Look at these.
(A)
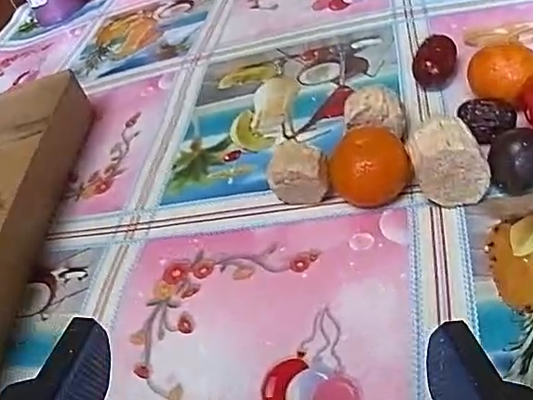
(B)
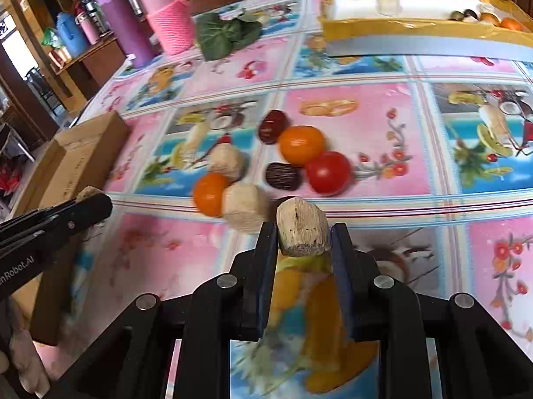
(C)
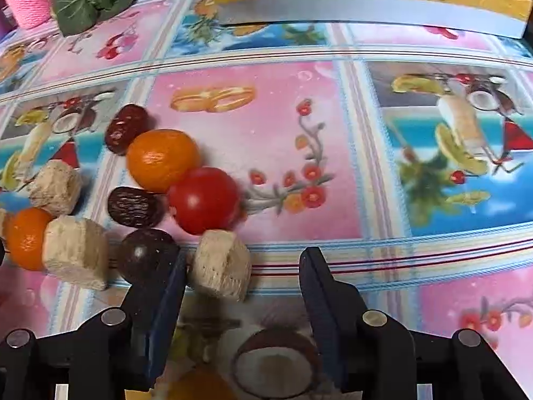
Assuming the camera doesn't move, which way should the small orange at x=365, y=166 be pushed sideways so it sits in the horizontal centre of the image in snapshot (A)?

Left.

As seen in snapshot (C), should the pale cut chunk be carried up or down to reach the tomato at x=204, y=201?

Up.

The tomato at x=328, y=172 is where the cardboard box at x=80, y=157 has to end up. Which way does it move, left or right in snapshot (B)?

Right.

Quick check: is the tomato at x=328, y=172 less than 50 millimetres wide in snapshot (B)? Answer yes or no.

Yes.

